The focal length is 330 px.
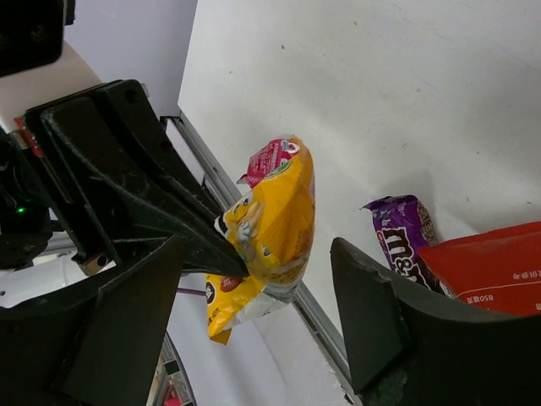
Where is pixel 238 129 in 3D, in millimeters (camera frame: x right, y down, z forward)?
(-47, -113, 482)

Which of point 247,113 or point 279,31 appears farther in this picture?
point 247,113

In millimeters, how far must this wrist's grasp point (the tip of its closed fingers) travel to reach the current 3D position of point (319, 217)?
228

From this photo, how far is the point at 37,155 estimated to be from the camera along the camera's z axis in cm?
16.5

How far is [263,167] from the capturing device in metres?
0.404

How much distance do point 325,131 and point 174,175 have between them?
0.210 meters

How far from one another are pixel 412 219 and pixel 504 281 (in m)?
0.098

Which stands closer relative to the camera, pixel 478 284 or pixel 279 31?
pixel 478 284

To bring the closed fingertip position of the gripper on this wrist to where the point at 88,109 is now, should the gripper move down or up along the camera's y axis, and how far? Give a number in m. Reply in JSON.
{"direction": "up", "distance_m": 0.065}

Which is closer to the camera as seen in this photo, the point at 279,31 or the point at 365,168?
the point at 365,168

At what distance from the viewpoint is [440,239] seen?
261 mm

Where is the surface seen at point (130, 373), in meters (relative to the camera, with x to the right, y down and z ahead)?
(-0.040, 0.047, 0.093)

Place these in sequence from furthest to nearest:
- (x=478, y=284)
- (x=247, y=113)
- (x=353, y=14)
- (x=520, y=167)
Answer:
(x=247, y=113) > (x=353, y=14) > (x=520, y=167) > (x=478, y=284)

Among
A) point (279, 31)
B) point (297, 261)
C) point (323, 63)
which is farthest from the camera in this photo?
point (279, 31)

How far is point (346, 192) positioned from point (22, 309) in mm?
299

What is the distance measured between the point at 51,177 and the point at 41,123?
0.029m

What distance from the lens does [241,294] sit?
17.8cm

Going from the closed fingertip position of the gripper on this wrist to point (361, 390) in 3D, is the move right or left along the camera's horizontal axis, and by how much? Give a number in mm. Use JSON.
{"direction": "right", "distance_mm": 34}

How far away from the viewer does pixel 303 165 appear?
0.437 feet

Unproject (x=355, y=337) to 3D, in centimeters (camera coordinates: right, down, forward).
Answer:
(2.8, 4.2, 10.8)

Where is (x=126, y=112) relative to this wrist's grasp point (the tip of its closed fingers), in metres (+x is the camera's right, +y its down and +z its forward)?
(-0.070, -0.067, 0.025)

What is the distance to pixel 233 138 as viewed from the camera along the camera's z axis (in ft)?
1.622

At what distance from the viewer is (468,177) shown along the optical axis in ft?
0.789

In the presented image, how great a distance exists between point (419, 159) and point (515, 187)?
7.0 centimetres

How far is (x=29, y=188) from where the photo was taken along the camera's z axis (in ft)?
0.698

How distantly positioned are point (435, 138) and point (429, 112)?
0.068ft

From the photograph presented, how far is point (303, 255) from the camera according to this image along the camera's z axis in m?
0.129
